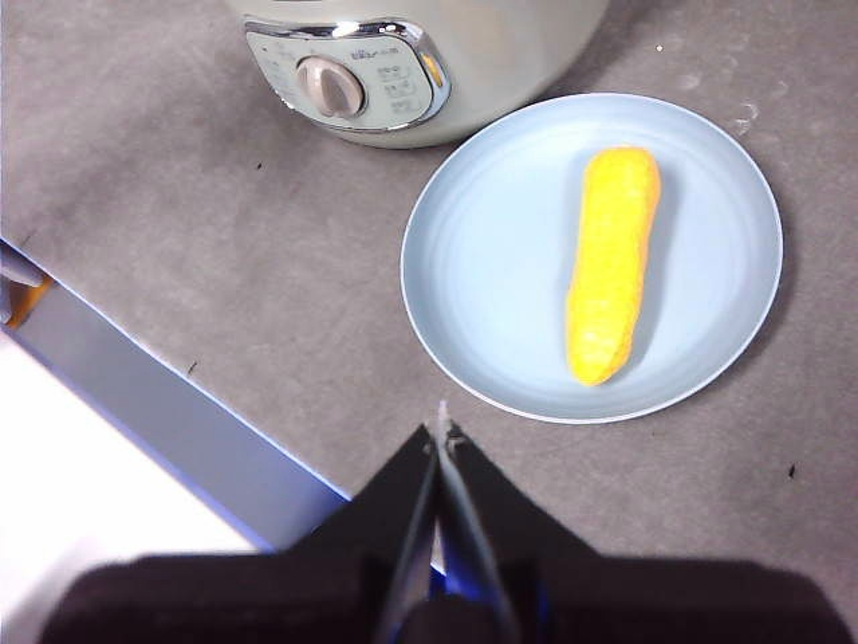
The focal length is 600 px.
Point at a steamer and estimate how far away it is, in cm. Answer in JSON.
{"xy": [402, 67], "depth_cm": 31.5}
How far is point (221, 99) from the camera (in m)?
0.492
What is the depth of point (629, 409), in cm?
28.9
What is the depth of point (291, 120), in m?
0.460
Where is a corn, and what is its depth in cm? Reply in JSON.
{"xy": [611, 263], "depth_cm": 30.3}
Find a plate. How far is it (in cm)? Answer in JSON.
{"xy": [469, 240], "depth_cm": 36.5}
